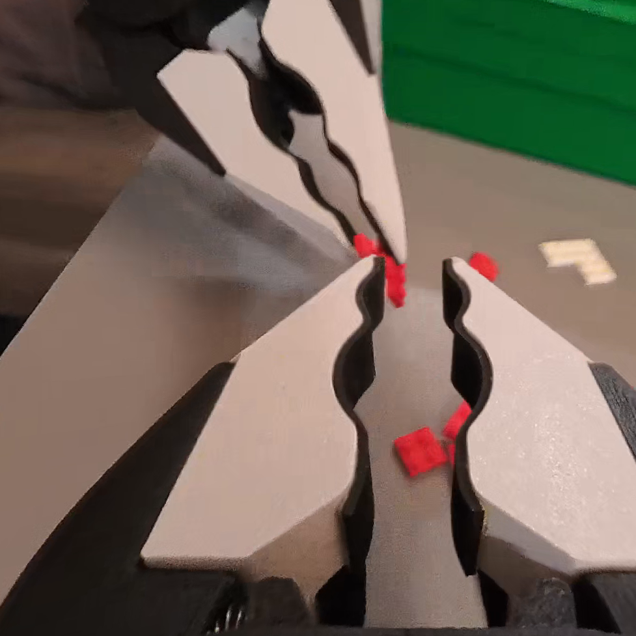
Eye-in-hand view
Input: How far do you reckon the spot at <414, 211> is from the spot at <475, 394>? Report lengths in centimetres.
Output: 22.2 centimetres
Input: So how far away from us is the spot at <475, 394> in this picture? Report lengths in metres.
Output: 0.099 metres
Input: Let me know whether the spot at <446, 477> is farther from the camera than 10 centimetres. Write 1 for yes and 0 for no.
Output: 1
